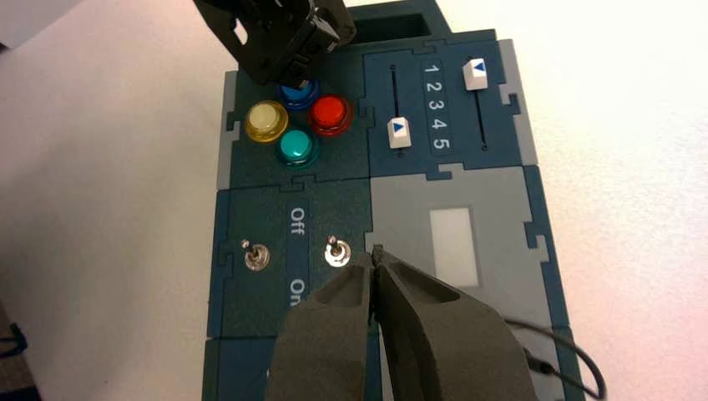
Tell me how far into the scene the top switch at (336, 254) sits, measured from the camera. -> Along the camera's viewing axis, the top switch at (336, 254) is 225 mm out.
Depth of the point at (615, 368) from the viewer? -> The point at (615, 368) lies at roughly 262 mm from the camera.
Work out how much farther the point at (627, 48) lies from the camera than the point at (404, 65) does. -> Along the viewing axis, the point at (627, 48) lies beyond the point at (404, 65) by 76 mm.
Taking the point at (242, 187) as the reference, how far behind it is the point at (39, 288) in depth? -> The point at (39, 288) sits deeper in the scene than the point at (242, 187), by 91 mm.
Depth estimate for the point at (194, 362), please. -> From the viewpoint of this photo, the point at (194, 362) is 300 mm away.
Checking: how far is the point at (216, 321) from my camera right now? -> The point at (216, 321) lies at roughly 223 mm from the camera.
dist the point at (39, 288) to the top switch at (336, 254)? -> The distance of the point at (39, 288) from the top switch at (336, 254) is about 315 mm.
